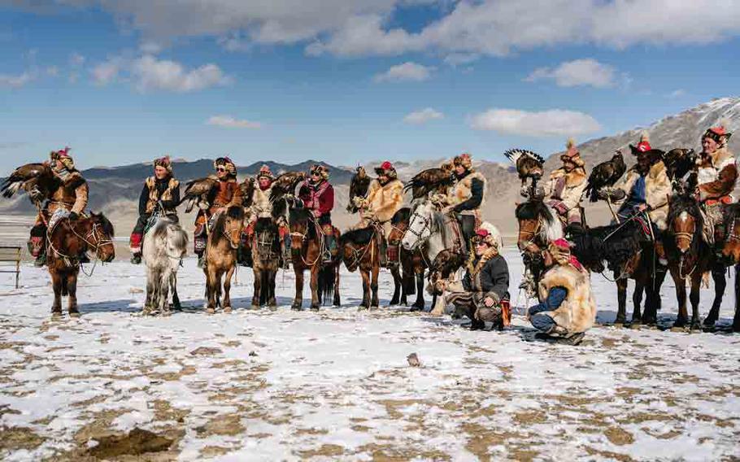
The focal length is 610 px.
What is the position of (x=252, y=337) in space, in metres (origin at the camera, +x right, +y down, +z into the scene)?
(-1.91, 1.74, 9.95)

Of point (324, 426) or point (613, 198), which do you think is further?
point (613, 198)

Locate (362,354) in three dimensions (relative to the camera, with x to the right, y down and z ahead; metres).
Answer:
(-0.11, 1.76, 8.77)

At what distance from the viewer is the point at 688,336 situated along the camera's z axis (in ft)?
34.5

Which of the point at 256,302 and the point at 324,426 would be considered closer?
the point at 324,426

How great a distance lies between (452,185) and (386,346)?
5320 millimetres

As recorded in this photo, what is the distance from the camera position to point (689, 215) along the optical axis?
1069cm

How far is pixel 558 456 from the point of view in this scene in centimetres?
492

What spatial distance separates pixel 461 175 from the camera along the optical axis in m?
13.4

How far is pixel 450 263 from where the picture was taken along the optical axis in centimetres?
1237

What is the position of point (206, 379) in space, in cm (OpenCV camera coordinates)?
(-195, 176, 728)

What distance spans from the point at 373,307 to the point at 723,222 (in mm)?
7143

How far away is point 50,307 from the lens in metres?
12.9

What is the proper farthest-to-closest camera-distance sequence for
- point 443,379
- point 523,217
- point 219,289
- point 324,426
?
point 219,289 > point 523,217 > point 443,379 > point 324,426

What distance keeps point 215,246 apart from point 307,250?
76.8 inches

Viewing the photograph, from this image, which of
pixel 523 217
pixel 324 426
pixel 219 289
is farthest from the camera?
pixel 219 289

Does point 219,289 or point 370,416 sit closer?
point 370,416

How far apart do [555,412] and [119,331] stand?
739cm

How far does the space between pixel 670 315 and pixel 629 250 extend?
2981 millimetres

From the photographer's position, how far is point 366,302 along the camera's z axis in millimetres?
13961

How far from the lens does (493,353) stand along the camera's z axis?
8898 mm

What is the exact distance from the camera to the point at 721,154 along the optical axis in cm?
1143

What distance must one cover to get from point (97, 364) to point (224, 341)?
2.13 metres
